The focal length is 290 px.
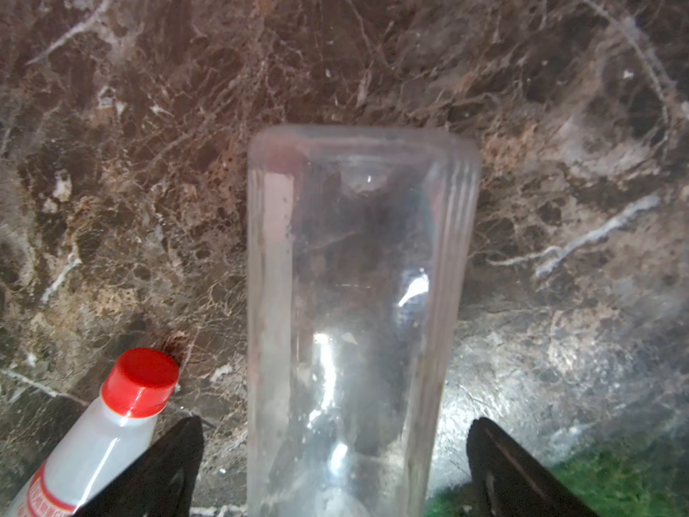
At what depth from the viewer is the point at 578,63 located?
0.11 m

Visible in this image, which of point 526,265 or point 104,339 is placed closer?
point 526,265

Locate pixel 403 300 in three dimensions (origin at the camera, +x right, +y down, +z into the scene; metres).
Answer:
(0.026, 0.018, 0.128)

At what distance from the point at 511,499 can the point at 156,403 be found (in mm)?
151

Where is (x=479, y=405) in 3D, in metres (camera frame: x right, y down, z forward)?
(0.061, 0.063, 0.133)

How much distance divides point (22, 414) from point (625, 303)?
1.145 ft

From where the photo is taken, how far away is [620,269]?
0.386 ft

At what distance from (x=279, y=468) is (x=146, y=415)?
7.3 cm

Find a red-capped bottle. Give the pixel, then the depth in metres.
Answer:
(101, 439), 0.130 metres

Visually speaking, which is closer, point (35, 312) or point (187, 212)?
point (187, 212)

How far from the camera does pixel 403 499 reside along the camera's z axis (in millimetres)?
144

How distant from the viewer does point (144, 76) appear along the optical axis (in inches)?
5.57

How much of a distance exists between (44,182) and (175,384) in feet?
0.43

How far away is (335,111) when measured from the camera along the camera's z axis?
128 millimetres

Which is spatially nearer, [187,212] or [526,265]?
[526,265]

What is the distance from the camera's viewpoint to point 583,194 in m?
0.12

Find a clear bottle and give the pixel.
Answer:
(358, 291)

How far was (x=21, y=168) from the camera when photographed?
16.1cm

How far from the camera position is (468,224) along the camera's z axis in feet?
0.41
